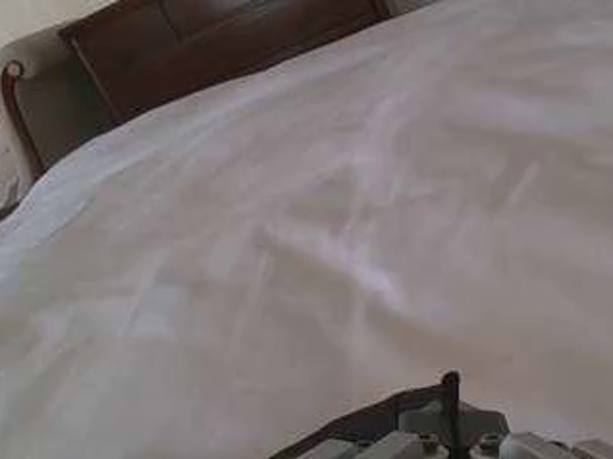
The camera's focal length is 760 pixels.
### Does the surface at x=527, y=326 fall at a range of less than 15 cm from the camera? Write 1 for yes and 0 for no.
0

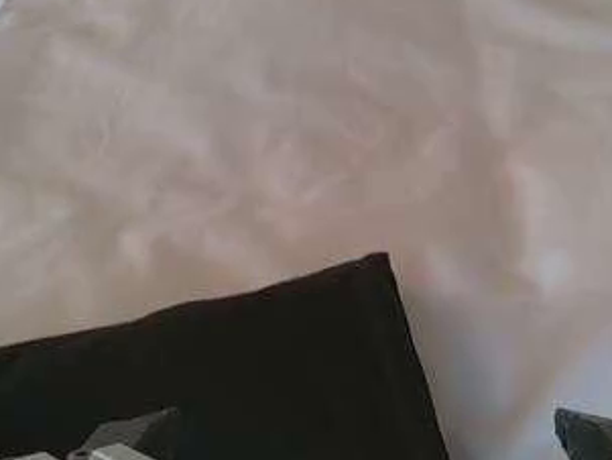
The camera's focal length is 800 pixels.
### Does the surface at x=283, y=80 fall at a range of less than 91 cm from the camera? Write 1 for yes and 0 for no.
1

